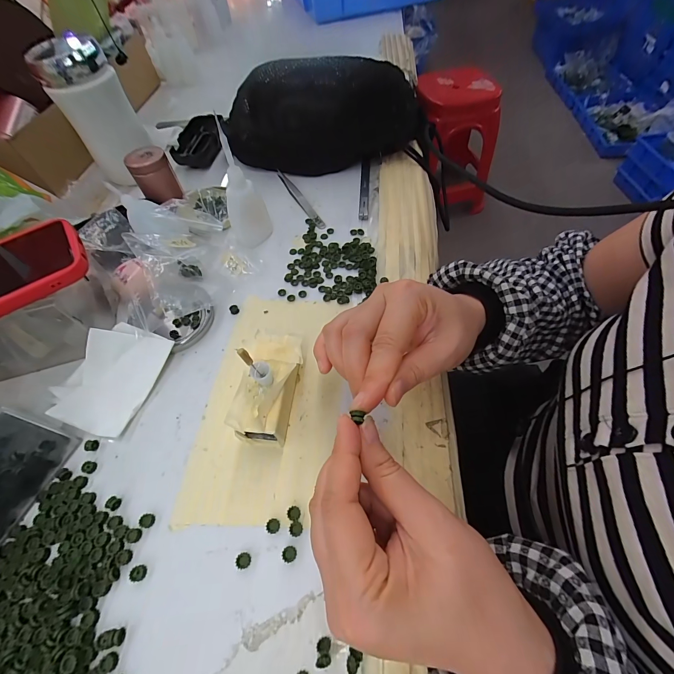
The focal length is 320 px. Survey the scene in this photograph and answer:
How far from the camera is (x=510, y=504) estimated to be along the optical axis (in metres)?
0.304

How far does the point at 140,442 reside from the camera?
0.251 metres

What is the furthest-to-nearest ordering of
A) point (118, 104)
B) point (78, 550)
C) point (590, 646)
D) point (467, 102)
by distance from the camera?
point (467, 102), point (118, 104), point (78, 550), point (590, 646)

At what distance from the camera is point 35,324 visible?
251 mm

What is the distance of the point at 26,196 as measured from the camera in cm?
32.5

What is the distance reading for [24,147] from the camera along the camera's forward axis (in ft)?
1.272

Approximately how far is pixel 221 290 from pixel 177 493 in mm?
186

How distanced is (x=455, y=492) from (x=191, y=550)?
18.4 centimetres

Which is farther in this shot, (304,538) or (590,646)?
(304,538)

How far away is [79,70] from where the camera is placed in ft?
1.146

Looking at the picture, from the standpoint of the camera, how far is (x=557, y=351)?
0.312 m

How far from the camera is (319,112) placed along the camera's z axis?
38.8 cm

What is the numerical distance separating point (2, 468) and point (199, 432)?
12.3cm

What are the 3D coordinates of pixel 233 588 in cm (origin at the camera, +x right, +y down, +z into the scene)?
(-6.5, 15.8, 20.0)

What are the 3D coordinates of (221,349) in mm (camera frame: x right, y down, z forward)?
(-106, 12, 294)

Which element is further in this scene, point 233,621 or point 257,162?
point 257,162

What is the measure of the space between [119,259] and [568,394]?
0.441 meters

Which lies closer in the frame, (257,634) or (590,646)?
(590,646)

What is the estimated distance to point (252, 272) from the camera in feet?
1.086

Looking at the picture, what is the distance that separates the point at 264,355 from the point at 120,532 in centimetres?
15.3

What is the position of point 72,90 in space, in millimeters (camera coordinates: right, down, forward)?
(-295, -274, 354)

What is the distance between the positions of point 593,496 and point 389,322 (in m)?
0.166

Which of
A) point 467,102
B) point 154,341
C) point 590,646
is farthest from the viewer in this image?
point 467,102
